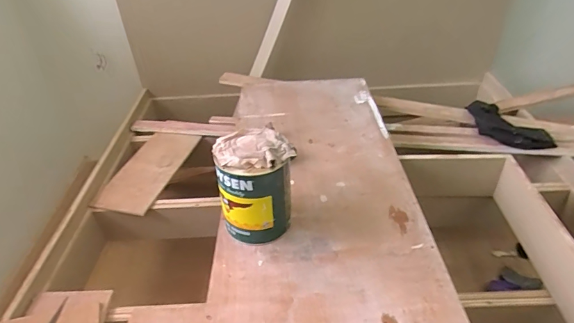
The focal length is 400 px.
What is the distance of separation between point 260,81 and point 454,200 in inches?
34.02

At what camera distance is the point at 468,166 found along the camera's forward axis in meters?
1.215

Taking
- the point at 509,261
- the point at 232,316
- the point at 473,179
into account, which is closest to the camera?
the point at 232,316

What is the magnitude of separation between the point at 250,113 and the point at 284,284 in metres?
0.766

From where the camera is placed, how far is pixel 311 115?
139.0 centimetres

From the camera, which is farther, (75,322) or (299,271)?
(75,322)

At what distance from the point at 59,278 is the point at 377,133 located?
1.162 meters

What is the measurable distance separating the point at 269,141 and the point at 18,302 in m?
0.777

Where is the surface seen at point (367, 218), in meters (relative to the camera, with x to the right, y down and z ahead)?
(0.197, 0.141, 0.972)

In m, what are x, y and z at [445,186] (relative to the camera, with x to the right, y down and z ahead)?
(0.503, 0.078, 1.258)

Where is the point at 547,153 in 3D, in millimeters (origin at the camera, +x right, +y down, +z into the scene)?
(864, -27, 1317)

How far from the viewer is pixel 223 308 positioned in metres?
0.778

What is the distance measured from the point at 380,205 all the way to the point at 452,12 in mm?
1338

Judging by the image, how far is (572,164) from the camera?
4.229 feet

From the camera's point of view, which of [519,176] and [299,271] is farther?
[519,176]

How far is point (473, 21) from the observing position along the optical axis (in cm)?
191.9

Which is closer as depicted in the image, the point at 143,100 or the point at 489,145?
the point at 489,145

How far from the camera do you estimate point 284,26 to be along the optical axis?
5.429 feet

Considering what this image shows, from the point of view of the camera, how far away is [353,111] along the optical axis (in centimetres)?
140.5

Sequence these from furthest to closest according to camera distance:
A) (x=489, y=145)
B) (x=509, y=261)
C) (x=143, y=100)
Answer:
(x=143, y=100), (x=509, y=261), (x=489, y=145)

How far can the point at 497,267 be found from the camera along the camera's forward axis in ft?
4.984

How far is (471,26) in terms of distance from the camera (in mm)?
1939

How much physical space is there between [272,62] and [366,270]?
3.834 feet
